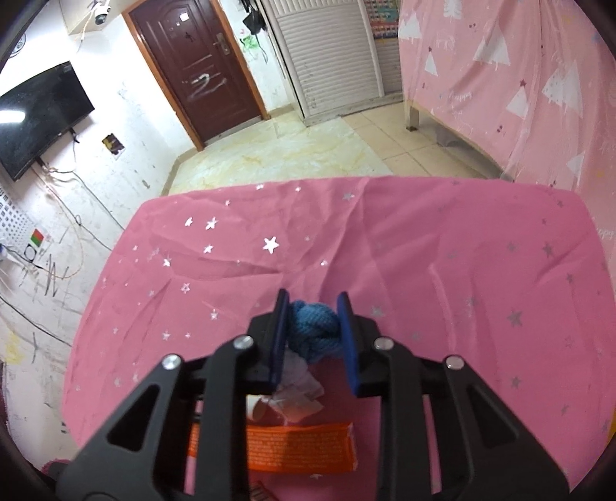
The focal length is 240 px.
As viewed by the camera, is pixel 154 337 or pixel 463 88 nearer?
pixel 154 337

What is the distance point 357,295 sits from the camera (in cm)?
14.0

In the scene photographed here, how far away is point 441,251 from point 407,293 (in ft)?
0.126

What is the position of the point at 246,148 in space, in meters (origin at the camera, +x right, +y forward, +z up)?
(-0.607, 2.014, 0.874)

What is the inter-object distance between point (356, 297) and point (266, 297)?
0.197 ft

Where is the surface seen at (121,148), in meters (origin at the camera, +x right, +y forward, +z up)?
(-1.612, 1.398, 0.793)

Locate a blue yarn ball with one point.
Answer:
[314, 332]

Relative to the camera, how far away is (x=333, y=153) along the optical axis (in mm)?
1567

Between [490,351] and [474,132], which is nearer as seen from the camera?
[490,351]

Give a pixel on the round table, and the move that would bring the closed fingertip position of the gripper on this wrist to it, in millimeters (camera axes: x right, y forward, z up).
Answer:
(443, 251), offset (85, 10, 31)

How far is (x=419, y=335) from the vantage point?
115mm

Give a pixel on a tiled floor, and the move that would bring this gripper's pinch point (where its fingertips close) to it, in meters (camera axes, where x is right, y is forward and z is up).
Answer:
[289, 154], offset (-0.178, 1.585, 0.706)

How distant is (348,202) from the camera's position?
185mm

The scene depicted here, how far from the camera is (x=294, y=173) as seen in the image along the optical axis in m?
1.543

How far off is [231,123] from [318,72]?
47.23 inches

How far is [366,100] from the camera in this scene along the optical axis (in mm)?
1841

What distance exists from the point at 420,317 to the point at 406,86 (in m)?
1.685

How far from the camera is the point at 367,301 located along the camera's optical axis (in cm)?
13.6

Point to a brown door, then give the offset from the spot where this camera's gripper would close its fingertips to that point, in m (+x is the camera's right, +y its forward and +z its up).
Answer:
(196,69), offset (-1.193, 1.610, 1.816)

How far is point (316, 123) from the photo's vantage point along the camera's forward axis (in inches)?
75.63

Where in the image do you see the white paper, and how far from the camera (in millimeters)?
[298,389], 98 millimeters

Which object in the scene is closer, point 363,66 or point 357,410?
point 357,410
